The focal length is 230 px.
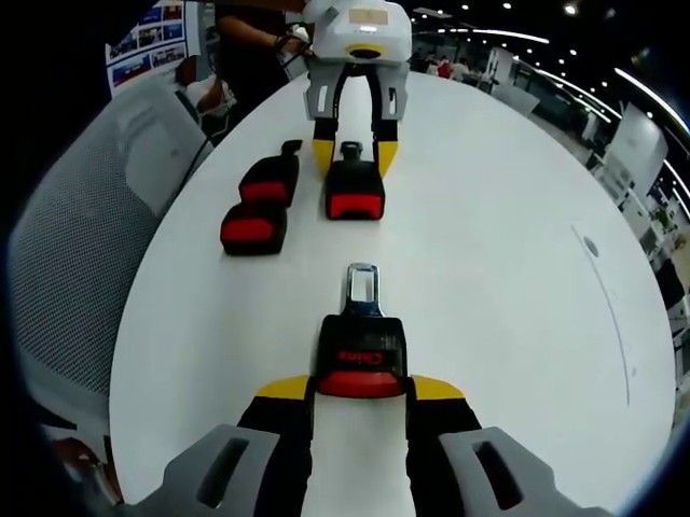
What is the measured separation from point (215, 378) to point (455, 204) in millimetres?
279

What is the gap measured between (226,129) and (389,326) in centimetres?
184.1

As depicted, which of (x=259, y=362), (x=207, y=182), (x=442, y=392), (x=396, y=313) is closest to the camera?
(x=442, y=392)

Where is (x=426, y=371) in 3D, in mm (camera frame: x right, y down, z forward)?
(49, 69, 136)

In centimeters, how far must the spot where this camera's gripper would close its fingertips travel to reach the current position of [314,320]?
4.8

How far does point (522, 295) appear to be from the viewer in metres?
0.169

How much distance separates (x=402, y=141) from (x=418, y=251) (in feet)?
0.724

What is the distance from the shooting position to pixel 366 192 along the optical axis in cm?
18.4

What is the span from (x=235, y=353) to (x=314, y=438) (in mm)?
77

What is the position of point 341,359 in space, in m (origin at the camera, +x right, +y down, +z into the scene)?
(-0.006, 0.047, 0.111)

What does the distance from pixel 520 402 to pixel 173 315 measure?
11.31 inches

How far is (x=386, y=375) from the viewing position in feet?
0.355

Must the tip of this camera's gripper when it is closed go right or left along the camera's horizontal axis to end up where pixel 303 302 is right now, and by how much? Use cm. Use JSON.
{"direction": "left", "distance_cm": 3.9}

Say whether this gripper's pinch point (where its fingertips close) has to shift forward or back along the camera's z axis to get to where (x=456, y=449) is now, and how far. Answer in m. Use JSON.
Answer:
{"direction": "back", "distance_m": 0.079}

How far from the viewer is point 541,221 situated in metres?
0.235

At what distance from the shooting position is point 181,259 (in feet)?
0.580

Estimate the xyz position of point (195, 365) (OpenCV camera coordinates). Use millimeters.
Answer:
(-114, 71, 126)

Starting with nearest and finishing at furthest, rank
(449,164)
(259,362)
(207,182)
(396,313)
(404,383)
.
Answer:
1. (404,383)
2. (259,362)
3. (396,313)
4. (207,182)
5. (449,164)

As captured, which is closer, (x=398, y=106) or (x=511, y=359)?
(x=511, y=359)

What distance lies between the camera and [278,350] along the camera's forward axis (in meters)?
0.140

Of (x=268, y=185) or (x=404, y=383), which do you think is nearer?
(x=404, y=383)

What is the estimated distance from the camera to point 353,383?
107mm

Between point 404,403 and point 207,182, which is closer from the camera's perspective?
point 404,403

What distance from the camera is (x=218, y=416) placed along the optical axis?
109mm

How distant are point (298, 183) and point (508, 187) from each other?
0.973ft

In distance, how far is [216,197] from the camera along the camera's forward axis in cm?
22.6

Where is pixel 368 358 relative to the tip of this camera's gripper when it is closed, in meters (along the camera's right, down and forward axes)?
(0.004, -0.015, -0.014)
